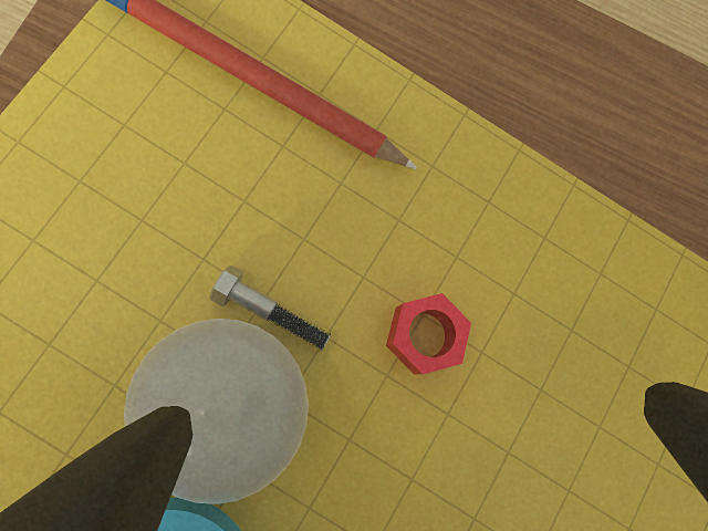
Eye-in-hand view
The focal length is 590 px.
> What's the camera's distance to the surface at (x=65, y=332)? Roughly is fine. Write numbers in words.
Twenty centimetres.
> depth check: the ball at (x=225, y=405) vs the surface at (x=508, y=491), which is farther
The surface at (x=508, y=491).
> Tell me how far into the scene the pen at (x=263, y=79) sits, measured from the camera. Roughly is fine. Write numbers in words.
Twenty-two centimetres.
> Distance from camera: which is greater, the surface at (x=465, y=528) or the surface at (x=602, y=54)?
The surface at (x=602, y=54).
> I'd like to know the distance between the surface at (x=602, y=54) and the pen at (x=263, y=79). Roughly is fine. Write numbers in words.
Fifteen centimetres.
